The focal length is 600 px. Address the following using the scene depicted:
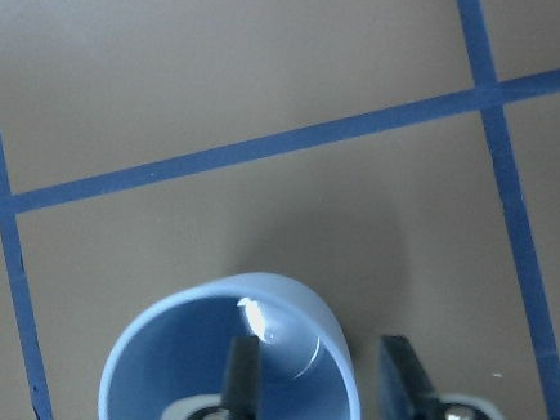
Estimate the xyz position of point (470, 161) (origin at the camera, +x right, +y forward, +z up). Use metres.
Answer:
(0.084, 0.267, 0.021)

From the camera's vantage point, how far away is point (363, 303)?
0.27 meters

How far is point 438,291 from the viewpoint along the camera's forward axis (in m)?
0.27

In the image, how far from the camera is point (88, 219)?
0.29 meters

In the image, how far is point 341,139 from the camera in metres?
0.28

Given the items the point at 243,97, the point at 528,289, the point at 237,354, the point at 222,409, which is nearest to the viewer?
the point at 222,409

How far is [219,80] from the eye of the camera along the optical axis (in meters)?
0.29

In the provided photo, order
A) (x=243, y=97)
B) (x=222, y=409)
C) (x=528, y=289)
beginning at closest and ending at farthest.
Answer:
(x=222, y=409), (x=528, y=289), (x=243, y=97)

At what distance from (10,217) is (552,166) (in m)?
0.26

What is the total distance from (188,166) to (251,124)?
0.118 ft

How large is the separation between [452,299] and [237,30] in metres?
0.16

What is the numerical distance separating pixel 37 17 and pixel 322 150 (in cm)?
15.7

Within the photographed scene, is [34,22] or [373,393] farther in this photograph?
[34,22]

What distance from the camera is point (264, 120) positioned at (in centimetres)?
28.2

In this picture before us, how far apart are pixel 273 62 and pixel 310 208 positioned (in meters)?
0.07

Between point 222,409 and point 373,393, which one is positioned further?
point 373,393

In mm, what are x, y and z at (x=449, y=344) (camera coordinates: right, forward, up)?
(75, 265, -60)

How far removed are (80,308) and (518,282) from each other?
8.04 inches

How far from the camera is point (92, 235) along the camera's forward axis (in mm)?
293

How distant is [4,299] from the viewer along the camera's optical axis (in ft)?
0.98

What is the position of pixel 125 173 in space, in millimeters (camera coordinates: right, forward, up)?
(-74, 291, 18)

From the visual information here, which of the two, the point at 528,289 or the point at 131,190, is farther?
the point at 131,190

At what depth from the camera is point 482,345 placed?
10.36 inches
